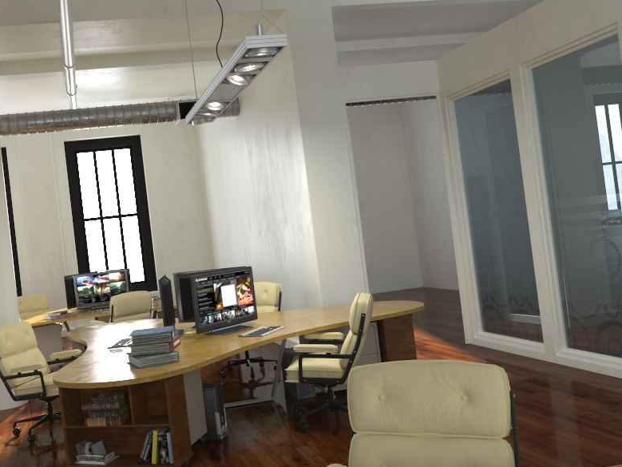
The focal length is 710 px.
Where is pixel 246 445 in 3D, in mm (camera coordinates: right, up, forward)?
(-497, -1612, 5403)

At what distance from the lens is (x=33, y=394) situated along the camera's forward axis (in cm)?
592

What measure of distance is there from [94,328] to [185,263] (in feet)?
22.6

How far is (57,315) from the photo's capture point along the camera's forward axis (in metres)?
9.47

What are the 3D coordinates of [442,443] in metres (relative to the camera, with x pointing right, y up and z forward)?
(0.48, -0.78, 2.76)

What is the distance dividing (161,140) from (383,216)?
17.0 ft

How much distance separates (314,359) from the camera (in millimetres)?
5849

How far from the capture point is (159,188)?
1450 cm

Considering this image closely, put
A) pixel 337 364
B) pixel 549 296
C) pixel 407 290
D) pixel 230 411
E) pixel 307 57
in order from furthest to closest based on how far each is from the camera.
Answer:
pixel 407 290 → pixel 307 57 → pixel 549 296 → pixel 230 411 → pixel 337 364

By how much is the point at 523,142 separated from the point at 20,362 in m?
5.30

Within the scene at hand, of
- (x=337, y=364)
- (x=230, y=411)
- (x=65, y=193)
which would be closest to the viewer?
(x=337, y=364)

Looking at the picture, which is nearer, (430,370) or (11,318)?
(430,370)

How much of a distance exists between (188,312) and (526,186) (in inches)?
142

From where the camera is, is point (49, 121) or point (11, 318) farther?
point (49, 121)

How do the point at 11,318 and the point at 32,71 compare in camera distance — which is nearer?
the point at 11,318

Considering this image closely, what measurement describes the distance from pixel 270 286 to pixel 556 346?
3018 millimetres

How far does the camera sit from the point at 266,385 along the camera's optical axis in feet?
24.5

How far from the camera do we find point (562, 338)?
7304mm

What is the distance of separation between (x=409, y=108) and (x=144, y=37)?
336 inches

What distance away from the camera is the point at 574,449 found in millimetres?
4793

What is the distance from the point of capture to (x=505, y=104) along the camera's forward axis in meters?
7.74

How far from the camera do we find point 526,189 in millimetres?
7447

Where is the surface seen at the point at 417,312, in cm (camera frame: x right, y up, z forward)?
(172, -130, 1207)
